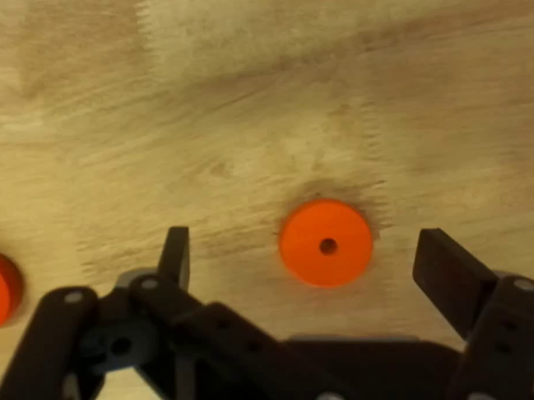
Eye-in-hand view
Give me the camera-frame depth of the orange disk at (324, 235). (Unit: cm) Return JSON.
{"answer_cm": 17.5}
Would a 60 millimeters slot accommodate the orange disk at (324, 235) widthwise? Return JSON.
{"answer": true}
